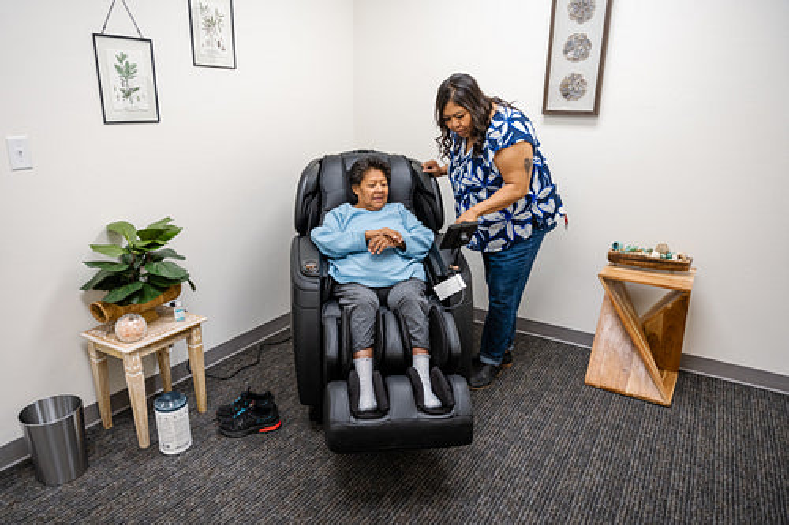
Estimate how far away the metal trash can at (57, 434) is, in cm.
171.2
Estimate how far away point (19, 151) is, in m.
1.68
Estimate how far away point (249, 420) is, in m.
2.02
